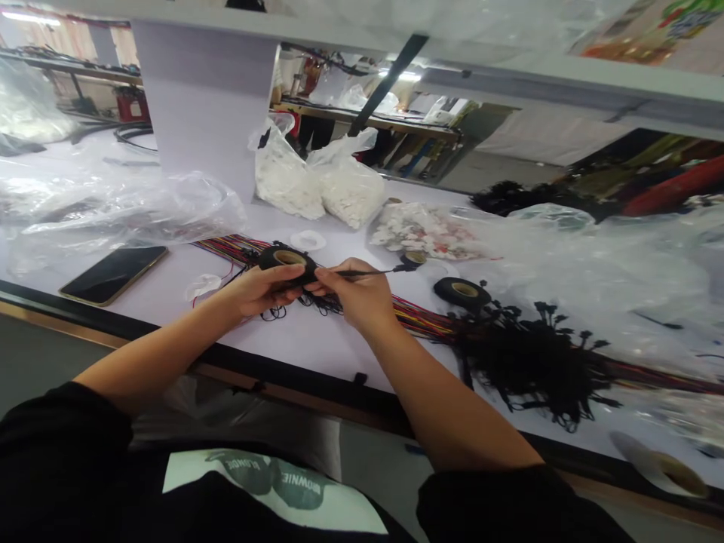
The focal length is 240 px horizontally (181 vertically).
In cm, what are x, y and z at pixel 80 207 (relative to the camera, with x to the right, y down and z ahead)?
(-47.0, -15.5, 26.5)

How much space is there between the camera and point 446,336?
1.461 ft

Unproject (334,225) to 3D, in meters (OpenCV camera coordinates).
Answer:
(-0.060, -0.141, 0.582)

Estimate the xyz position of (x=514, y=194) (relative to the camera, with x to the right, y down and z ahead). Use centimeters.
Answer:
(40.2, -29.8, 94.6)

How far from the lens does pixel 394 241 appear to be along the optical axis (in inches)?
22.55

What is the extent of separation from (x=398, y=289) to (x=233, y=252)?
1.067 feet

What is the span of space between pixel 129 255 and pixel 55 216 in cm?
15.5

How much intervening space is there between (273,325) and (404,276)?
12.52 inches

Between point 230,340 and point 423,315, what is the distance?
30.6cm

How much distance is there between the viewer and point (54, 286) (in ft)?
0.62

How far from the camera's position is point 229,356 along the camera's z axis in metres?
0.27

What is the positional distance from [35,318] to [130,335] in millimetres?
142

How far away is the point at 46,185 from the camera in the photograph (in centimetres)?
24.0

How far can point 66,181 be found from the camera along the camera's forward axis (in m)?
0.27

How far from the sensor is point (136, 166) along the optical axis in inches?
15.94

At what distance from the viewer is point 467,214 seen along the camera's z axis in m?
0.60

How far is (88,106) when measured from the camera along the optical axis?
160.0 cm

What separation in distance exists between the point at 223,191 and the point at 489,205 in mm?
775
